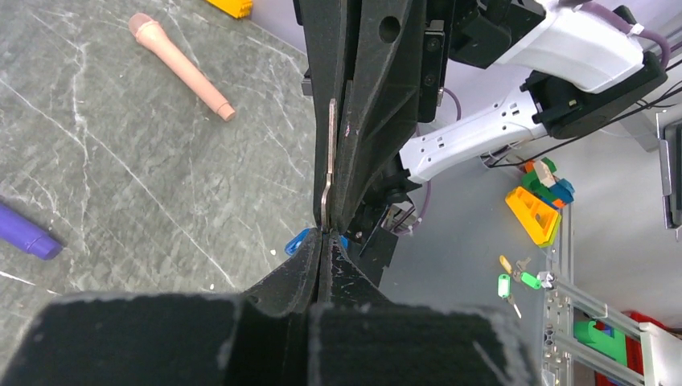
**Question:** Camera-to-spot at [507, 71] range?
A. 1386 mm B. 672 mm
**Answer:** B.

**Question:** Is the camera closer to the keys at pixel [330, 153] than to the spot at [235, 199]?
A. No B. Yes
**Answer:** B.

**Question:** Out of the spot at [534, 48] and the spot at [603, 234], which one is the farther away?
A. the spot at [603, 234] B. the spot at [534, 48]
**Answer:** A.

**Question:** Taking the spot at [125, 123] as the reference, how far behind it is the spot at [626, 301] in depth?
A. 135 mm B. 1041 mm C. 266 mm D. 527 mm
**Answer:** B.

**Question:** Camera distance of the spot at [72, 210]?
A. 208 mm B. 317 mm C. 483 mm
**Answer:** C.

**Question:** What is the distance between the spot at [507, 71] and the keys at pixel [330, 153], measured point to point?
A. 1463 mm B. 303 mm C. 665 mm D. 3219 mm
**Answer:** C.

